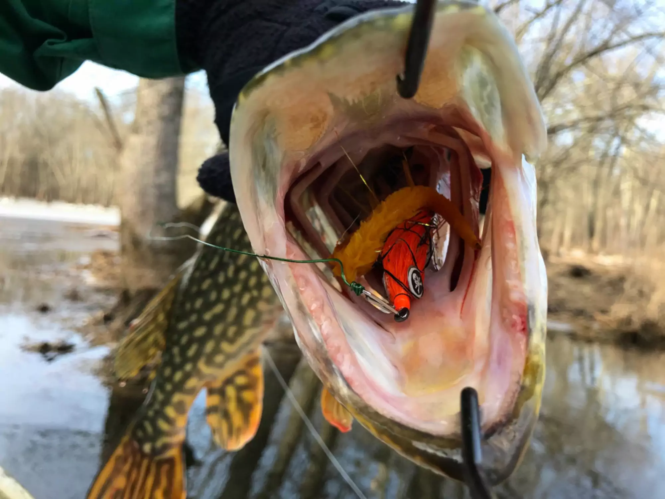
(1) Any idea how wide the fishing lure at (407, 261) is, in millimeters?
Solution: Around 17mm across.
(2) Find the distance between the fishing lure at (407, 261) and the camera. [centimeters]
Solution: Maybe 20.0cm.
